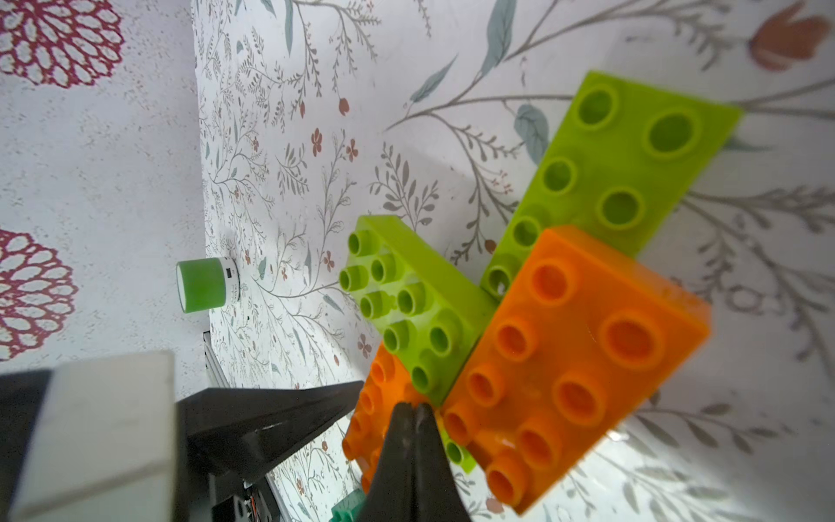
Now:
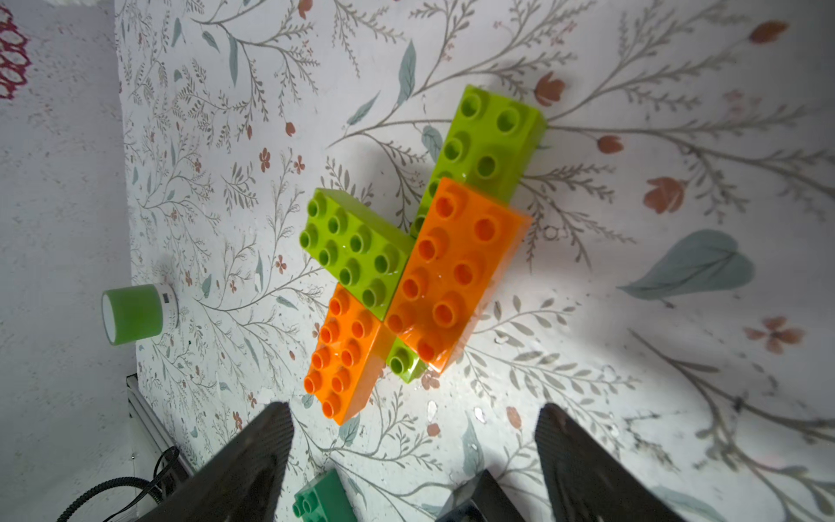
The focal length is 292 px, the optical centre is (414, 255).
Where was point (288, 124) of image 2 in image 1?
[342, 101]
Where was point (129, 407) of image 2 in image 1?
[205, 359]
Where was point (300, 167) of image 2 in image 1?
[353, 153]
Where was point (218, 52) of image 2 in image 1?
[275, 17]
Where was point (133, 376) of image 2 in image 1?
[207, 333]
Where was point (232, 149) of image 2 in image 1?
[286, 128]
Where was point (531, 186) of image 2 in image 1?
[712, 214]
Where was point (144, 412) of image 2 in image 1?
[215, 367]
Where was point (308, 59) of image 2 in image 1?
[368, 16]
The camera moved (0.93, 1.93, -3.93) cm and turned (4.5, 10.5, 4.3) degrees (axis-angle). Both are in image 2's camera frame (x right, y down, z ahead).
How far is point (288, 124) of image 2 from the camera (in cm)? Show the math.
Same point in image 1: (342, 101)
Lens distortion: small, but non-square pixels can throw off triangulation
Depth ≈ 21.5 cm
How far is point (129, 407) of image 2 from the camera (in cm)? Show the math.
Same point in image 1: (205, 359)
Lens distortion: small, but non-square pixels can throw off triangulation
Depth ≈ 56.4 cm
